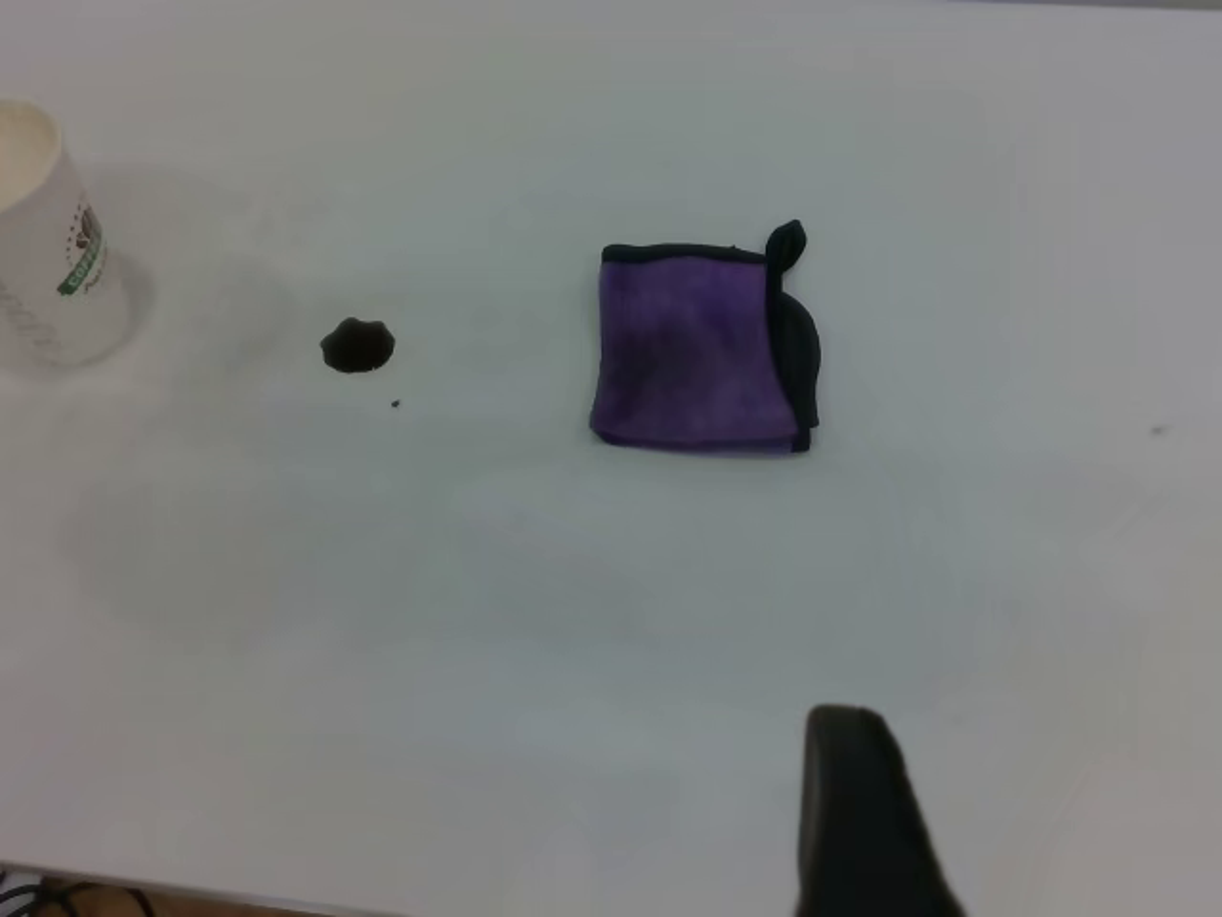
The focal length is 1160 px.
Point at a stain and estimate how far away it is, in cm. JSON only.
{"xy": [358, 344], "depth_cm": 61.1}
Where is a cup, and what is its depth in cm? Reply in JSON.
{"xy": [65, 306], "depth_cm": 58.3}
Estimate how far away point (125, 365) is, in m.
0.617
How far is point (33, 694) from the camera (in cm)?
52.4
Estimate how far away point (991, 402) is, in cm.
56.1
